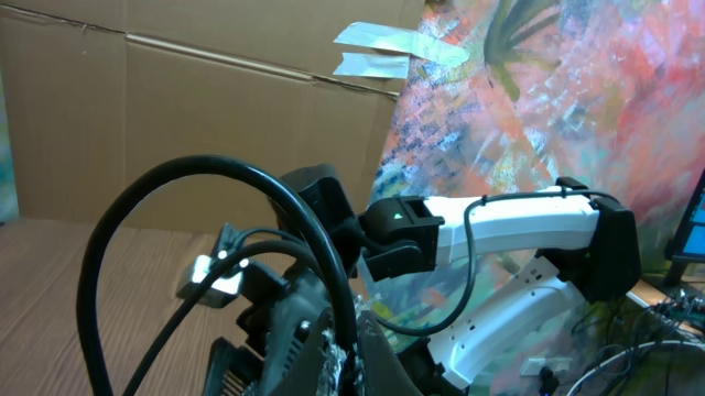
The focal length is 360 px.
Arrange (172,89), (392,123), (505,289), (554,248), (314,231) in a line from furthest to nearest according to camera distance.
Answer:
(392,123) → (172,89) → (505,289) → (554,248) → (314,231)

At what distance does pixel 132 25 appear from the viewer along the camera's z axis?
698 millimetres

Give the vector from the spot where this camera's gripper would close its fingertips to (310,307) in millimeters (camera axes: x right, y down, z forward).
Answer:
(-29, 42, 154)

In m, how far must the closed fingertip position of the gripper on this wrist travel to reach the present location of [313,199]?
0.24

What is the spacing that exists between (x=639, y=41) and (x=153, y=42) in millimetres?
1227

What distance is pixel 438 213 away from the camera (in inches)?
14.35

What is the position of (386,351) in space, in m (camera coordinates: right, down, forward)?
(0.006, 0.030, 0.069)

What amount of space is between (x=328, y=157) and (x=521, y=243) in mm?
591

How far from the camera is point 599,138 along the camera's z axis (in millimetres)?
1086

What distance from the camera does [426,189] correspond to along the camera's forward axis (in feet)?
3.35

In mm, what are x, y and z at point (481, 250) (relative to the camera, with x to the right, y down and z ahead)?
(137, 56, 383)

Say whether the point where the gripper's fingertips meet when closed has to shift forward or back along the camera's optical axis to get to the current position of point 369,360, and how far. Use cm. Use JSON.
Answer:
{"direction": "back", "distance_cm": 3.0}

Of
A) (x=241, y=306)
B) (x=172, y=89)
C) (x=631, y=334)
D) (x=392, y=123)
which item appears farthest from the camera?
(x=631, y=334)

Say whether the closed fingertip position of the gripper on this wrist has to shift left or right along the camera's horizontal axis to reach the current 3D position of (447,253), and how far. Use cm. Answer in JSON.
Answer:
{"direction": "right", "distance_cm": 9.7}

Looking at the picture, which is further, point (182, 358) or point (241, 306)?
point (241, 306)

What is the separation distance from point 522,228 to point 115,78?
0.81m

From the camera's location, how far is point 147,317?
63.4 centimetres

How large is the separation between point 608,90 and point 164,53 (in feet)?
3.81

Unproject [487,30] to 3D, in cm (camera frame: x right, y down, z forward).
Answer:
(32.8, -41.3, 87.2)

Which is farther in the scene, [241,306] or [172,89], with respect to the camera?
[172,89]

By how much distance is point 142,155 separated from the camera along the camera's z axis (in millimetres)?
804

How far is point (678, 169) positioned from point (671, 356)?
2.012 ft

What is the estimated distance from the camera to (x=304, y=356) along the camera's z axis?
0.07 m

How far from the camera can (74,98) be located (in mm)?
728

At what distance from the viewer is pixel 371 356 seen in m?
0.07

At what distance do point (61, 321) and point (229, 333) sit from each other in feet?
0.88

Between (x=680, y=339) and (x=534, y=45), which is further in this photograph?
(x=680, y=339)
